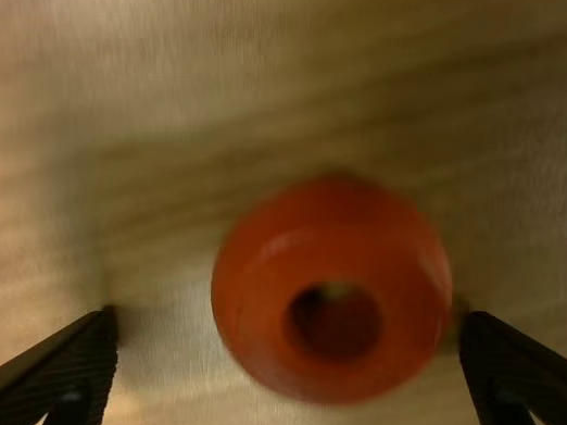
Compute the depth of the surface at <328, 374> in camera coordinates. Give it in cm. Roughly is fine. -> 8
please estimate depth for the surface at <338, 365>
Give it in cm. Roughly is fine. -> 8
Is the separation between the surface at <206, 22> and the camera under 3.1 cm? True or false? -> False
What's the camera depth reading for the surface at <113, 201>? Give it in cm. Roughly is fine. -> 8
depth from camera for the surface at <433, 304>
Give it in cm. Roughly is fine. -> 7
